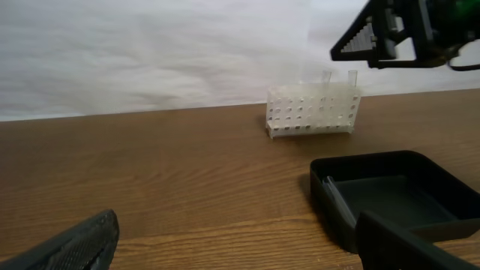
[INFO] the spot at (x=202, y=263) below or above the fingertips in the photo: Below.
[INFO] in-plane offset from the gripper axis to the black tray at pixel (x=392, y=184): Right by 9 inches and down by 6 inches.
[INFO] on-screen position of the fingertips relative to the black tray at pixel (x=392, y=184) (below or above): Below.
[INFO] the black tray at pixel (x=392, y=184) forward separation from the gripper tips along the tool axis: 9 inches.
